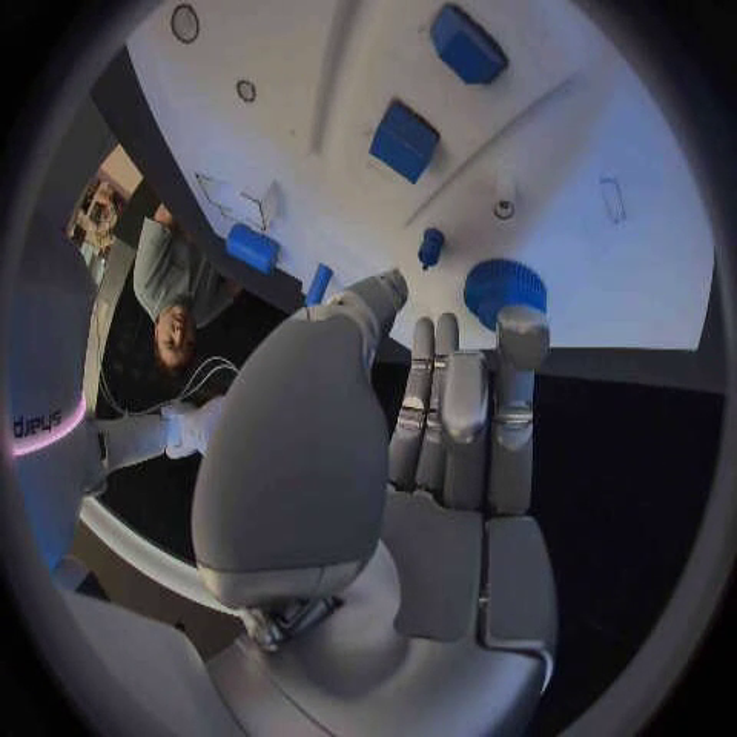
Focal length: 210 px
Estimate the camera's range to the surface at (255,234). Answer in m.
About 0.198 metres
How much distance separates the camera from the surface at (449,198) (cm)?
About 9.4 centimetres
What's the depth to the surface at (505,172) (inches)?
About 2.6 inches
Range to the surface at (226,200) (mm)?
About 131 millimetres
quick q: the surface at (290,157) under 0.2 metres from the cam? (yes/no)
Yes
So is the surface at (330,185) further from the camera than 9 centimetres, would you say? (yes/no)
Yes
